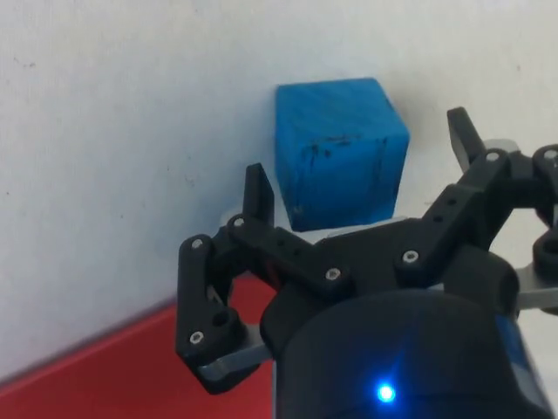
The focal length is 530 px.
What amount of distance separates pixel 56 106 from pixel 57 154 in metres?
0.026

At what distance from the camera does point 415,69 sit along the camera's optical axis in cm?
25.5

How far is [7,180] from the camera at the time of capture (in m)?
0.254

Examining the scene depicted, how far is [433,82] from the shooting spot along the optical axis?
0.262 metres

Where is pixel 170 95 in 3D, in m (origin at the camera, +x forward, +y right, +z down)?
(0.240, -0.050, -0.056)

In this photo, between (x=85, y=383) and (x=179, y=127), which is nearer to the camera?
(x=179, y=127)

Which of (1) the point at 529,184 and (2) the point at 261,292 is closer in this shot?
(1) the point at 529,184

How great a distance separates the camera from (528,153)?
0.307 m

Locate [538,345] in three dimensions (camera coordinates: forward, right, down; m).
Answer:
(0.463, 0.223, 0.109)

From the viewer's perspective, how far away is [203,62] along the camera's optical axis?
0.763 ft

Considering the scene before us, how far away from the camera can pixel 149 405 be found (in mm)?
408

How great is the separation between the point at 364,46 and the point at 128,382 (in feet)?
0.920

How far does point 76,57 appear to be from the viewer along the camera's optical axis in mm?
221

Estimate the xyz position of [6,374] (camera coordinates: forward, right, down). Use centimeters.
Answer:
(35.0, -18.0, 10.2)

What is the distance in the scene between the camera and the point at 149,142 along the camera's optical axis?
0.836ft

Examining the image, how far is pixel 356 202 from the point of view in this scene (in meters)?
0.240

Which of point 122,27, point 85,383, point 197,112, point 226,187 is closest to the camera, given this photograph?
point 122,27

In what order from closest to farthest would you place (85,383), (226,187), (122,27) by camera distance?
1. (122,27)
2. (226,187)
3. (85,383)

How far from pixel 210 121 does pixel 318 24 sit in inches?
2.61

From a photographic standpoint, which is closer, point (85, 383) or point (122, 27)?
point (122, 27)

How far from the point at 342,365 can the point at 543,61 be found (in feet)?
0.731

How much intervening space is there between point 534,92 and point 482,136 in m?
0.033

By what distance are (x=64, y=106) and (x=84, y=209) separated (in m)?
0.060
